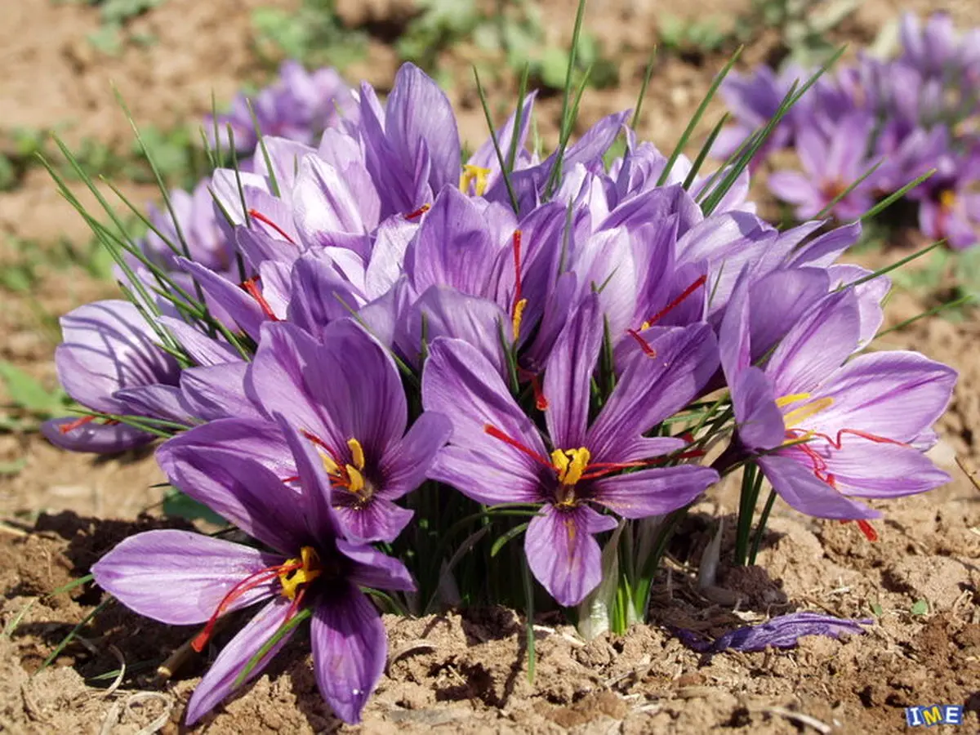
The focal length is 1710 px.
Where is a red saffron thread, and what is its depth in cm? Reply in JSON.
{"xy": [236, 594], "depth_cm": 38.4}
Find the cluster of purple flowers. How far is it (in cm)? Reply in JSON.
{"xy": [470, 367], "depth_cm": 37.1}
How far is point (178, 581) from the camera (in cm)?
38.3
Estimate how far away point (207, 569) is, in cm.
38.7
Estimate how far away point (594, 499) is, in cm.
38.0
